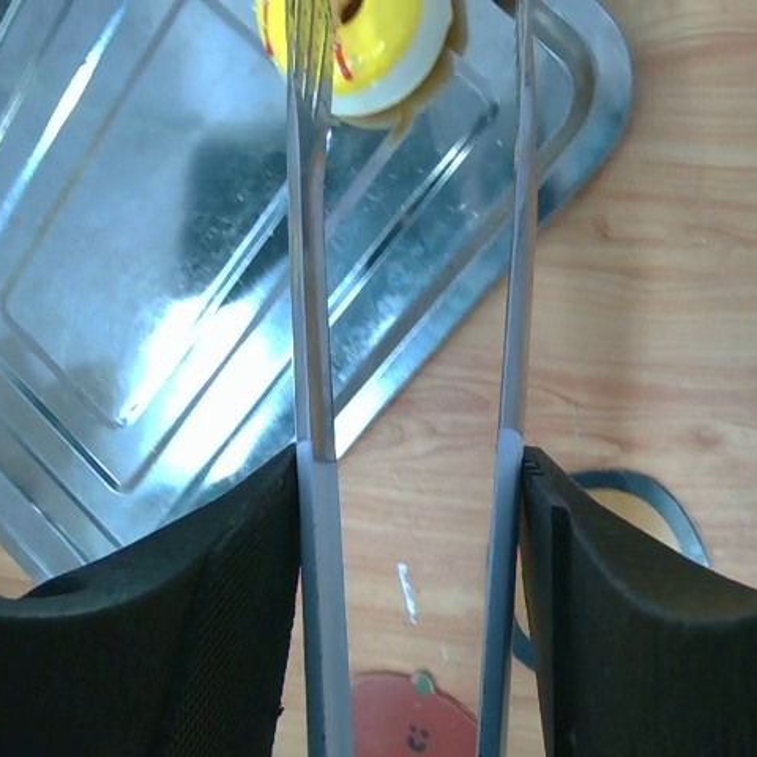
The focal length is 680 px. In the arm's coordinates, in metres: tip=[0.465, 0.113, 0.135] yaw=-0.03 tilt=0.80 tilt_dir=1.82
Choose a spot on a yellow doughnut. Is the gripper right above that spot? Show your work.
Yellow doughnut: pixel (391, 35)
Spot straight below the gripper: (507, 396)
Gap right in the picture ≈ -0.035 m
Gap up in the picture ≈ 0.122 m
Picture right, in the arm's axes = (cos(yaw), sin(yaw)) = (cos(-0.03), sin(-0.03)) = (1.000, -0.030)
Picture up, in the arm's axes = (-sin(yaw), cos(yaw)) = (0.030, 1.000)
Move = gap right * picture right + gap up * picture up = -0.035 * (1.000, -0.030) + 0.122 * (0.030, 1.000) = (-0.031, 0.123) m
Target = tip + move = (0.465, 0.113) + (-0.031, 0.123) = (0.434, 0.236) m
Length of the move = sqrt((-0.031)^2 + 0.123^2) = 0.127 m
Lined up (within 0.02 m)? 0.127 >= 0.02, so no
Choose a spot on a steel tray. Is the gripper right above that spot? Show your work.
Steel tray: pixel (57, 327)
Spot straight below the gripper: (507, 396)
Gap right in the picture ≈ -0.213 m
Gap up in the picture ≈ 0.024 m
Picture right, in the arm's axes = (cos(yaw), sin(yaw)) = (cos(-0.03), sin(-0.03)) = (1.000, -0.030)
Picture up, in the arm's axes = (-sin(yaw), cos(yaw)) = (0.030, 1.000)
Move = gap right * picture right + gap up * picture up = -0.213 * (1.000, -0.030) + 0.024 * (0.030, 1.000) = (-0.212, 0.030) m
Target = tip + move = (0.465, 0.113) + (-0.212, 0.030) = (0.253, 0.143) m
Length of the move = sqrt((-0.212)^2 + 0.030^2) = 0.214 m
Lined up (within 0.02 m)? 0.214 >= 0.02, so no
